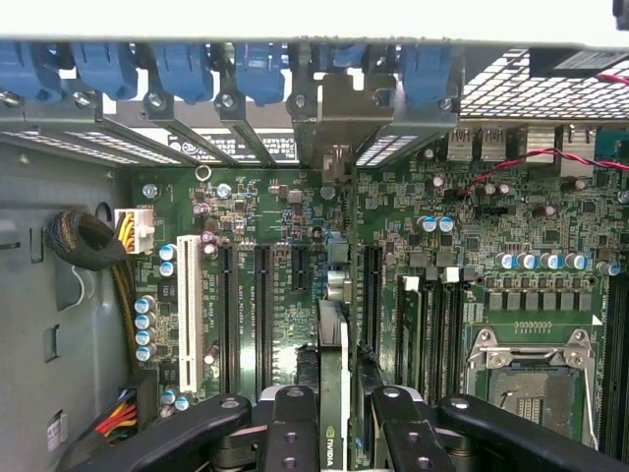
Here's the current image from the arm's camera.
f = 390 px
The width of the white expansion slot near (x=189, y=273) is 13 millimetres.
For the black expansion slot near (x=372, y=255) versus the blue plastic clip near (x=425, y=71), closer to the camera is the blue plastic clip.
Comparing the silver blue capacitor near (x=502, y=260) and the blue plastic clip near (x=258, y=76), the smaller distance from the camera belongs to the blue plastic clip.
